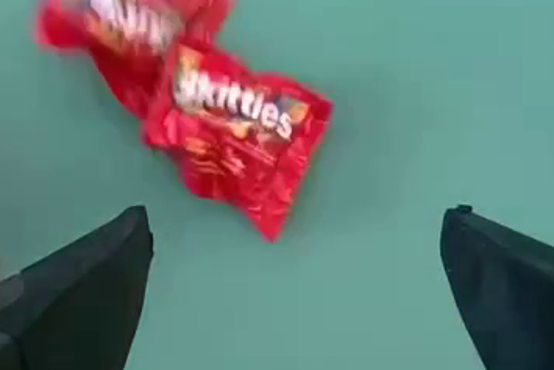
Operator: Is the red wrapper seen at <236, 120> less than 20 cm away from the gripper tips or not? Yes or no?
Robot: Yes.
